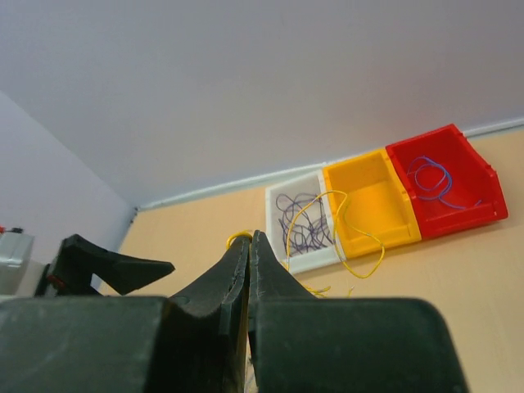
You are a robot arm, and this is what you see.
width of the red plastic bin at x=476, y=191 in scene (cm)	12.1
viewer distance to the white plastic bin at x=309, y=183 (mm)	640
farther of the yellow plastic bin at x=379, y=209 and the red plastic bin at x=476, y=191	yellow plastic bin
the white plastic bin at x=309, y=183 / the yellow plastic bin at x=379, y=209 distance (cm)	13.9
